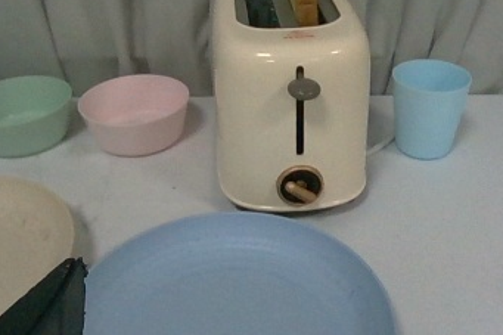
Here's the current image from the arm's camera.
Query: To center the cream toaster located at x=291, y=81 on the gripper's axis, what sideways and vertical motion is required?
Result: 1.9 cm right and 12.4 cm down
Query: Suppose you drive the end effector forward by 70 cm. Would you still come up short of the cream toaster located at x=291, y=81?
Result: Nope
